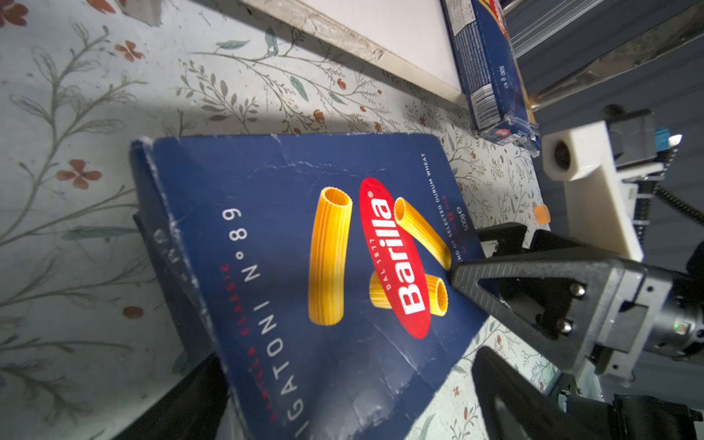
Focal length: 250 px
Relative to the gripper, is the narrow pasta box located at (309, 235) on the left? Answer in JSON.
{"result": true}
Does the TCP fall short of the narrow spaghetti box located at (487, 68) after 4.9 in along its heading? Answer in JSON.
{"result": true}
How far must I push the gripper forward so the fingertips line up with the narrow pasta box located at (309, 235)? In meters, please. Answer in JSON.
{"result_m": 0.031}
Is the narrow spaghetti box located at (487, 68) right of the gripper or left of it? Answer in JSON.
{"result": "right"}
